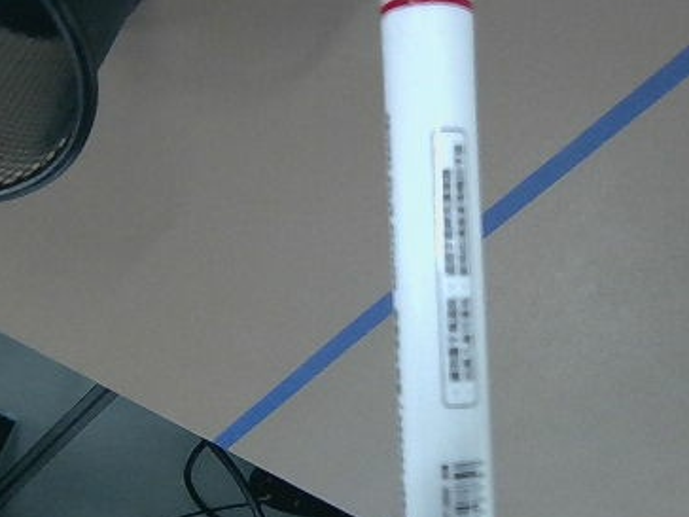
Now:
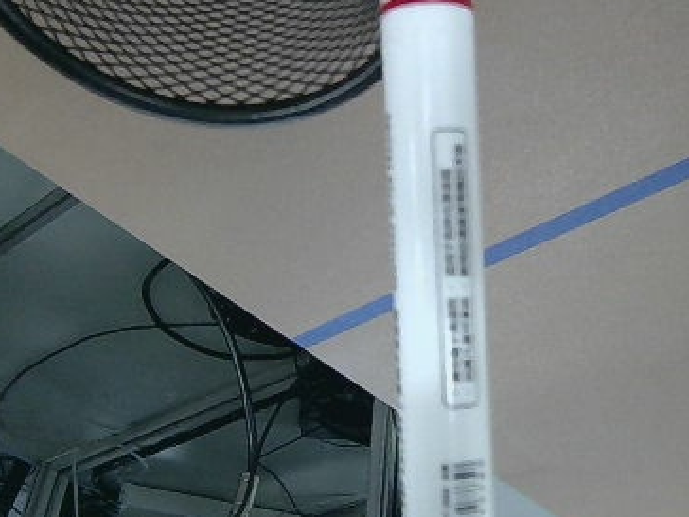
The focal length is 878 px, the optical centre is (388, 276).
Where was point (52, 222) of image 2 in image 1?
[94, 419]
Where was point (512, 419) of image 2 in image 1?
hidden
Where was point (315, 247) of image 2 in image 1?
[206, 344]
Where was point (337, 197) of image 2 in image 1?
[210, 294]
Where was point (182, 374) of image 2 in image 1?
out of view
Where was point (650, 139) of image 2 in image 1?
hidden
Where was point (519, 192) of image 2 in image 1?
[358, 265]
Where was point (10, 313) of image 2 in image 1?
out of view
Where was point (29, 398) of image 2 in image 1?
out of view
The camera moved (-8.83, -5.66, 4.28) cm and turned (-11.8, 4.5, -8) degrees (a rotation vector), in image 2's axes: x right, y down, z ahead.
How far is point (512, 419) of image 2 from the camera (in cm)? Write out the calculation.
Match in image 1: hidden, so can't triangulate
Depth ≈ 48.0 cm
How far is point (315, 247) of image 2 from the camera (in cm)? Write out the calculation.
Match in image 1: (206, 344)
Lens distortion: small
With the camera's turn undone = (206, 344) rotated by (11.8, -4.5, 8) degrees = (136, 131)
Disparity in x = 136 - 315 = -179 px
Pixels from centre = 136 - 388 = -252 px
Depth = (focal length × move right - pixels from centre × move ahead) / disparity = (878 × (-8.83) - (-252) × 4.28) / (-179) = (-7752.74 - (-1078.56)) / (-179) = -6674.18 / (-179) = 37.3 cm
